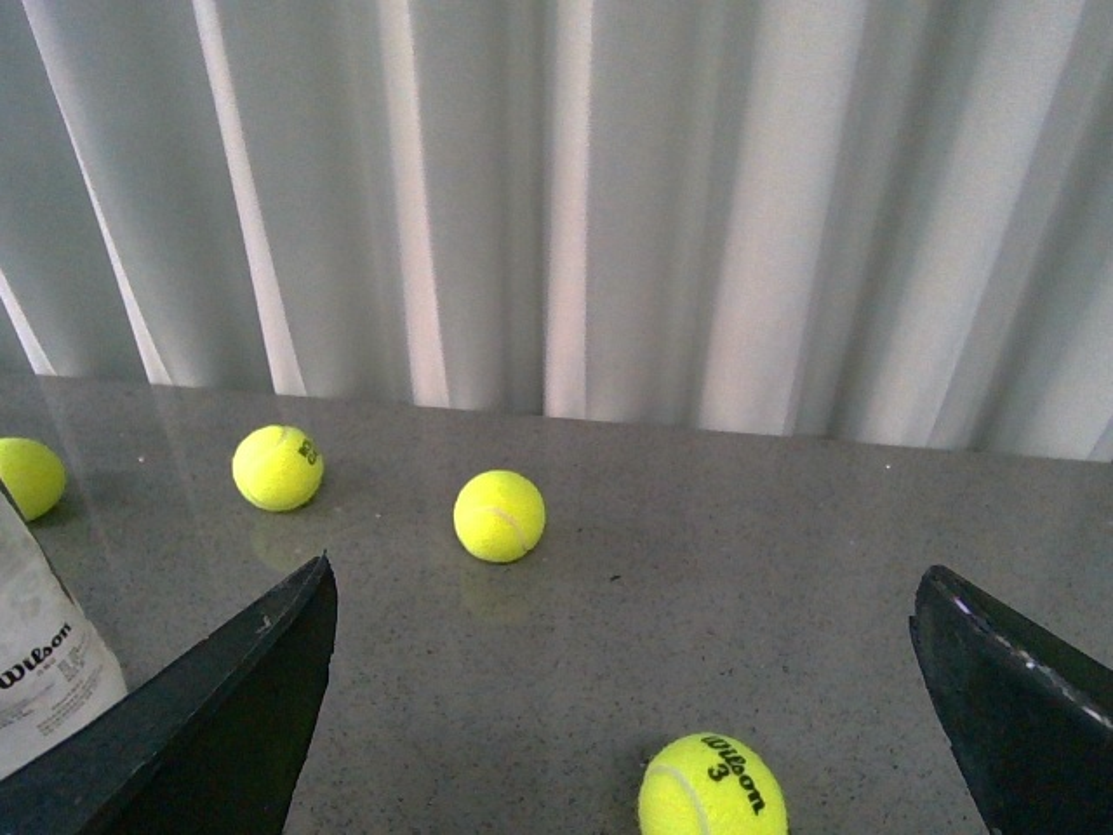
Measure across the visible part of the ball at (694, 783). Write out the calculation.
True span ~ 6.1 cm
Edge pixels: (642, 783), (778, 783)
Span in pixels = 778 - 642 = 136 px
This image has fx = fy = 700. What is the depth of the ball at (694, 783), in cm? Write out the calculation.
Depth = focal length * true span / span in pixels = 700 * 6.1 / 136 = 31.4 cm
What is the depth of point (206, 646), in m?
0.078
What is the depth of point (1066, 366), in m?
0.653
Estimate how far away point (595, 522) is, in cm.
56.7
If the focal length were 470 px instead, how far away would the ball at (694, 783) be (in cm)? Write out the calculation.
Depth = focal length * true span / span in pixels = 470 * 6.1 / 136 = 21.1 cm
